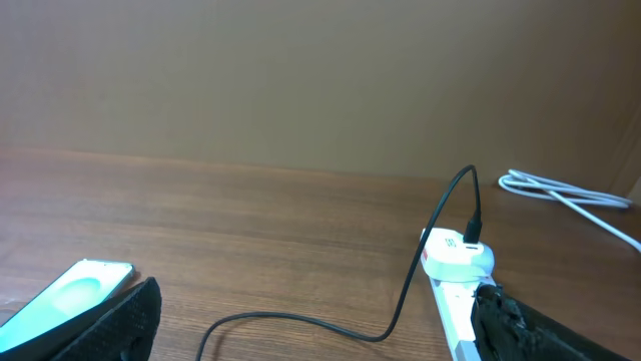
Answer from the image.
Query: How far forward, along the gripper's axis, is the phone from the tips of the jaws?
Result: Approximately 18.9 centimeters.
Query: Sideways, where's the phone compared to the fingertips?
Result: Left by 23.6 centimeters.
